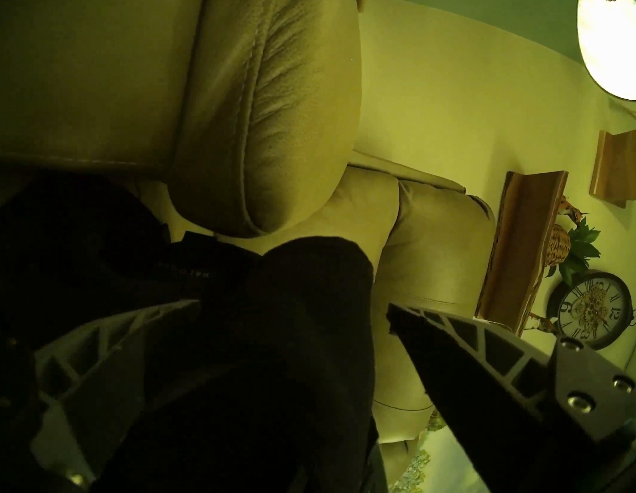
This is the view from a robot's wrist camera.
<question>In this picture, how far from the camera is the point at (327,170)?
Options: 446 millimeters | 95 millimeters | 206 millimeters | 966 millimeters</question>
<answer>206 millimeters</answer>
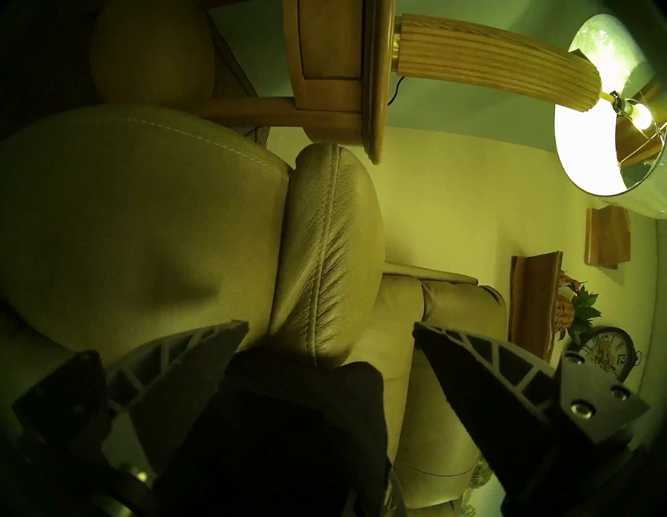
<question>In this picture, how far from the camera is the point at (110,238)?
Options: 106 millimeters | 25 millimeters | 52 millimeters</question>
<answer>106 millimeters</answer>
